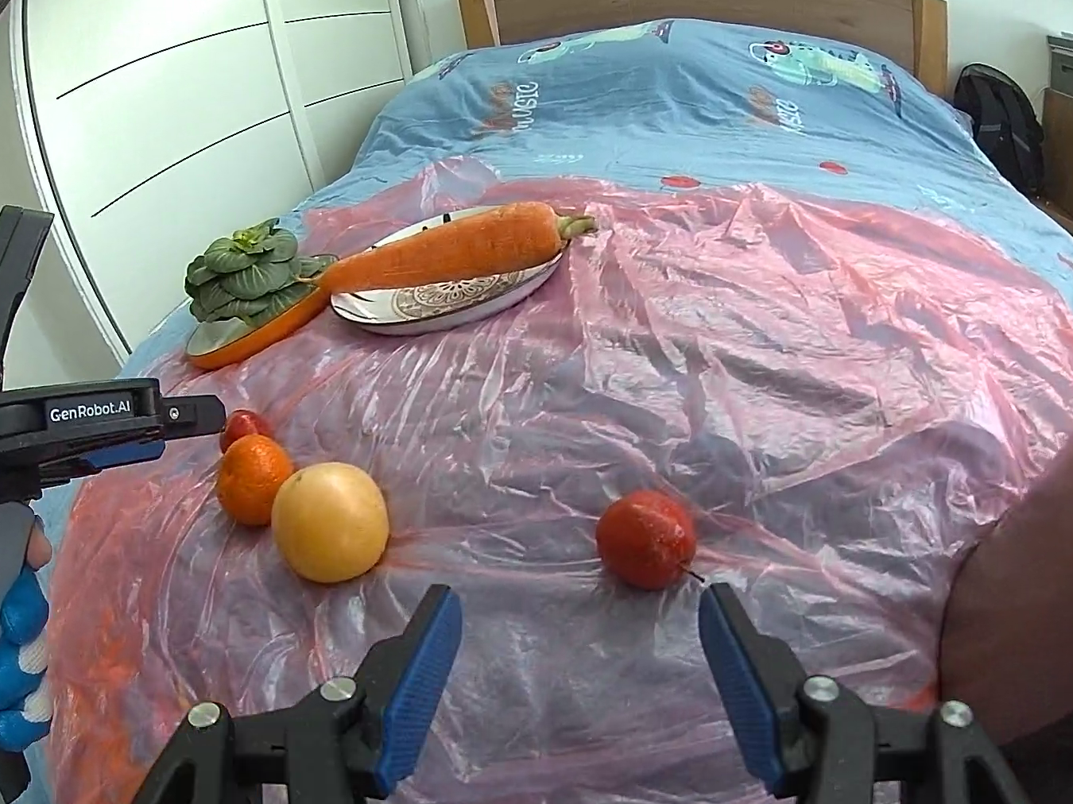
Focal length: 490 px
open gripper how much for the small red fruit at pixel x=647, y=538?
3.3 centimetres
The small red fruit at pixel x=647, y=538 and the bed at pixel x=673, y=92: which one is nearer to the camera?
The small red fruit
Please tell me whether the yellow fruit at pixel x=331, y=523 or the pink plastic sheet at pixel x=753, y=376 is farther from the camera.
The pink plastic sheet
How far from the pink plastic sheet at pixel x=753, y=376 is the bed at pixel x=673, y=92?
84.3 centimetres
